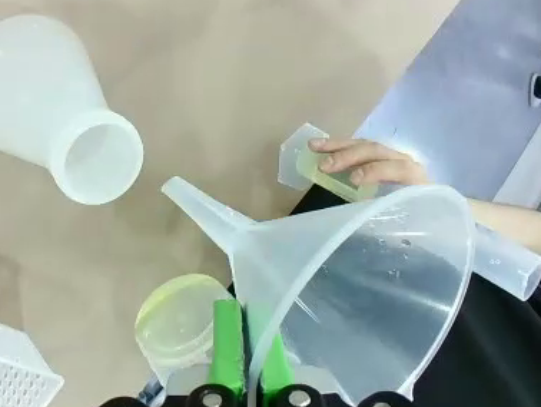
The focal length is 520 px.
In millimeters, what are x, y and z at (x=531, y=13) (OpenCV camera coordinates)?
(1559, -1107, 2658)

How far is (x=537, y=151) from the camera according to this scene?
3625 millimetres

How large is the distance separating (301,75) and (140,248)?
244 millimetres

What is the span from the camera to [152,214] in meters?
0.493

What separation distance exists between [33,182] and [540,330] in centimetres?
51.1

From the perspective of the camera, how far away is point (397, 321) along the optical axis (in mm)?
175

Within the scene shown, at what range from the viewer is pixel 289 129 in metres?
0.560

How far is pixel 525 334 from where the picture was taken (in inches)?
19.35

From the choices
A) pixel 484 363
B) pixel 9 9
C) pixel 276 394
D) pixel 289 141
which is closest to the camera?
pixel 276 394

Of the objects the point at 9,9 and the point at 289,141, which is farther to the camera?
the point at 289,141

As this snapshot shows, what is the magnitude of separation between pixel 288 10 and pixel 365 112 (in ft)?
0.620

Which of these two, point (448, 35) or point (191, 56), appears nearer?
point (191, 56)

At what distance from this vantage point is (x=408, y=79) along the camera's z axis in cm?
212.5

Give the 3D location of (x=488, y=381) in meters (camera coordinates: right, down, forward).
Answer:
(0.222, 0.178, 0.471)

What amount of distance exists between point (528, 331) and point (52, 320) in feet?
1.601

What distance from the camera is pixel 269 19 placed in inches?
18.77

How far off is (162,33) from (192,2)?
1.52 inches

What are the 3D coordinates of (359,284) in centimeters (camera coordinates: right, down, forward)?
(3.3, 3.0, 18.7)

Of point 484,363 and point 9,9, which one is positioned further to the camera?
point 484,363

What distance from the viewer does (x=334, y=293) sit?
0.628 feet

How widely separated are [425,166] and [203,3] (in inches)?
89.36

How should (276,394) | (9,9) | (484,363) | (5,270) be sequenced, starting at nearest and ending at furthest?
(276,394)
(9,9)
(5,270)
(484,363)

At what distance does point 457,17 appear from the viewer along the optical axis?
2.170 metres
